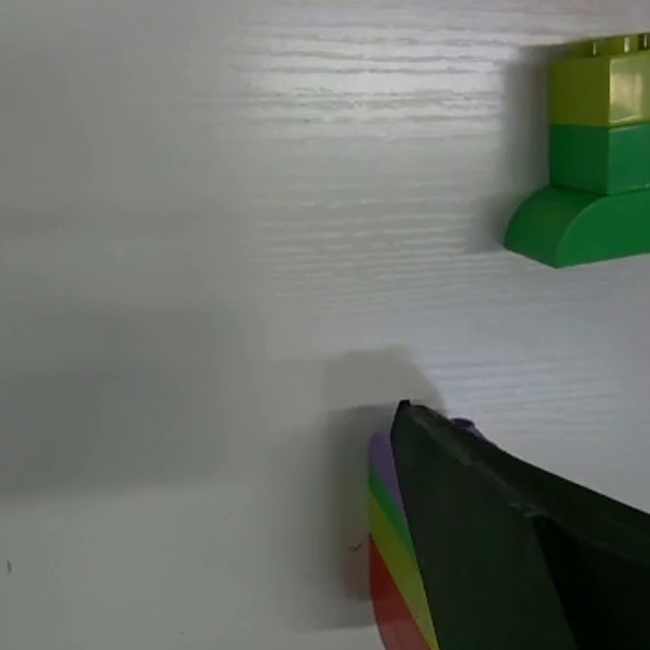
Operator: Split the photo with one vertical cut so the yellow block at (391, 550) and the green lego at (603, 161) land in different parts: is the yellow block at (391, 550) in the right or left part?
Robot: left
Operator: If the green lego at (603, 161) tows the yellow block at (391, 550) behind it, which way is the pair heading in the image, left or right?
Robot: right
